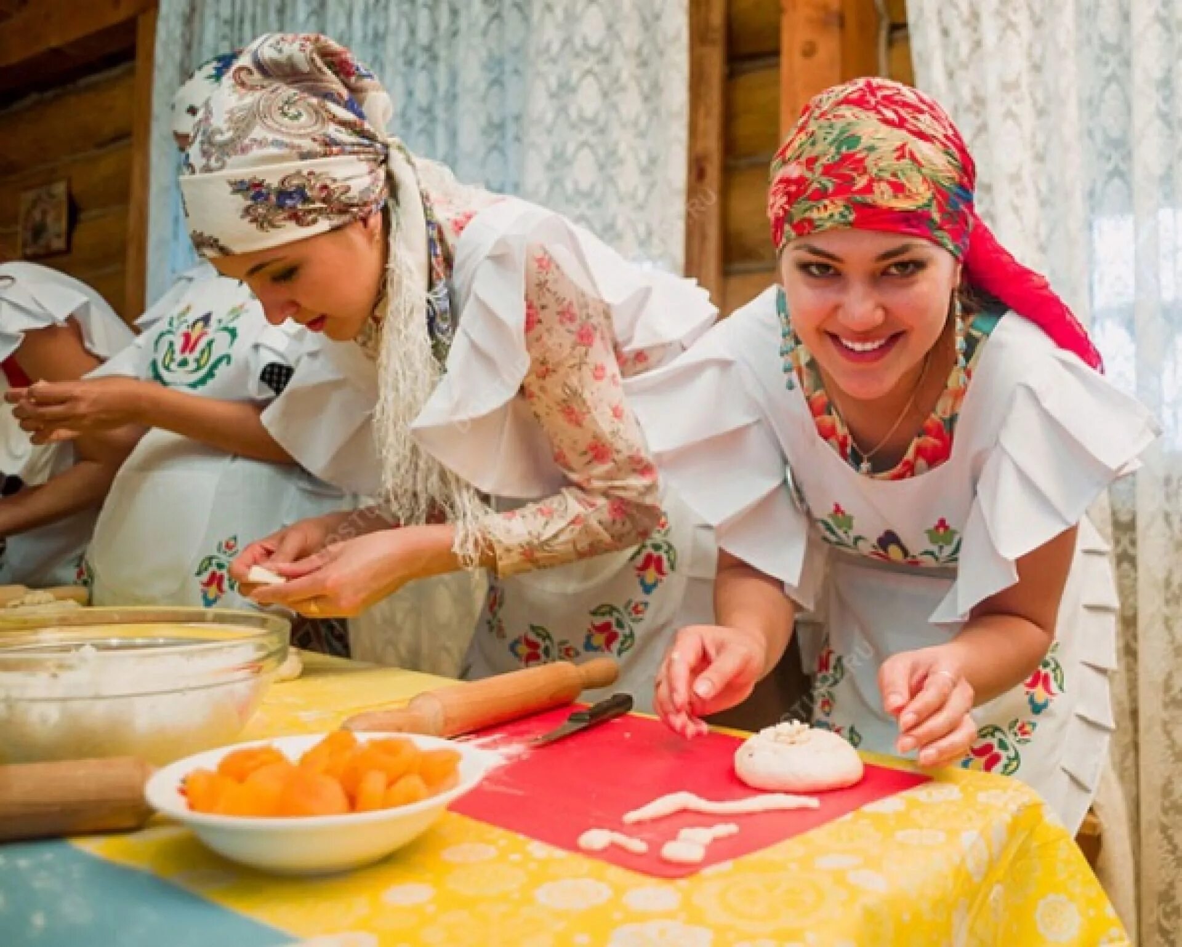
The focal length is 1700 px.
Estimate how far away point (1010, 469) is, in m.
1.540
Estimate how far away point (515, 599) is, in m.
2.021
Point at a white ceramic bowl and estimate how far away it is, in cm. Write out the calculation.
Position in the image: (312, 830)
Opposite edges: (156, 809), (487, 771)
Size in the image = √((487 − 156)² + (809 − 771)²) = 333 px
Actual size ≈ 21.7 cm
Depth = focal length × actual size / size in the image = 1700 × 21.7 / 333 = 110.8 cm
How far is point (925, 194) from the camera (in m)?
1.520
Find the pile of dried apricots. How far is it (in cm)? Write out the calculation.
Position in the image: (323, 777)
Opposite edges: (183, 791), (458, 768)
Size in the image = √((458 − 183)² + (791 − 768)²) = 276 px
Actual size ≈ 18.5 cm
Depth = focal length × actual size / size in the image = 1700 × 18.5 / 276 = 113.9 cm
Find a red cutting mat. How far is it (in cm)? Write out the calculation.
Position in the image: (633, 782)
Opposite edges: (458, 800), (923, 782)
Size in the image = √((923 − 458)² + (800 − 782)²) = 465 px
Actual size ≈ 35.6 cm
Depth = focal length × actual size / size in the image = 1700 × 35.6 / 465 = 130.2 cm
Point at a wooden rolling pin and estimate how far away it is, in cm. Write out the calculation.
Position in the image: (490, 700)
Opposite edges: (346, 727), (619, 670)
Size in the image = √((619 − 346)² + (727 − 670)²) = 279 px
Actual size ≈ 23.9 cm
Depth = focal length × actual size / size in the image = 1700 × 23.9 / 279 = 145.6 cm
